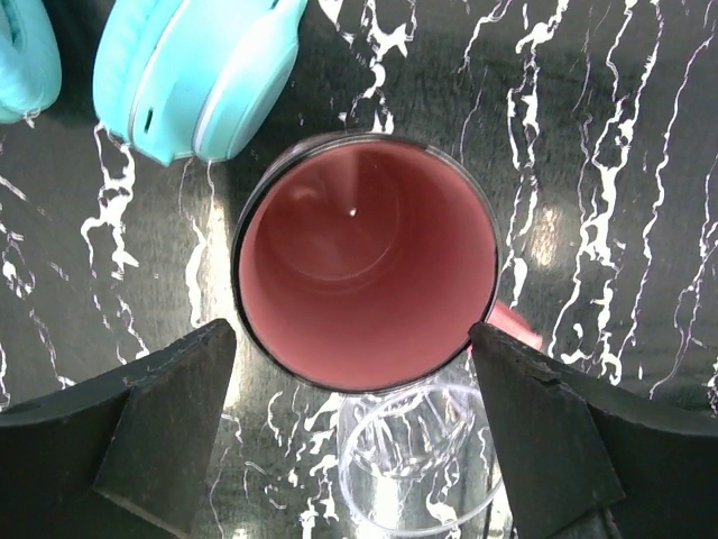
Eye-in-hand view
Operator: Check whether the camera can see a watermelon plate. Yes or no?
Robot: No
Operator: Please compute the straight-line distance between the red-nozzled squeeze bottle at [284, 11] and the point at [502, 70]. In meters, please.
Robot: Not found
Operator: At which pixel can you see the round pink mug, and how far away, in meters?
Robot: [365, 270], 0.25m
